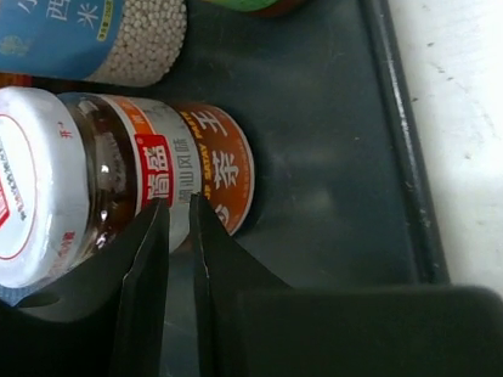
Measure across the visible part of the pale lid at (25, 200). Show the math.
Actual span ≈ 5.6 cm
Edges: (17, 88), (32, 283)
Span in pixels = √((32 - 17)² + (283 - 88)²) = 196 px
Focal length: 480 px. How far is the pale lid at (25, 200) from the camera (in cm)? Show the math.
Distance from the camera = focal length × actual span / span in pixels = 480 × 5.6 / 196 = 13.7 cm
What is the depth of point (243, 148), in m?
0.187
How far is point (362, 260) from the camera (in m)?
0.166
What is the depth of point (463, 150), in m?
0.145
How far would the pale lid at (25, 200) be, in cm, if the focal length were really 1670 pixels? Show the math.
Distance from the camera = focal length × actual span / span in pixels = 1670 × 5.6 / 196 = 47.7 cm
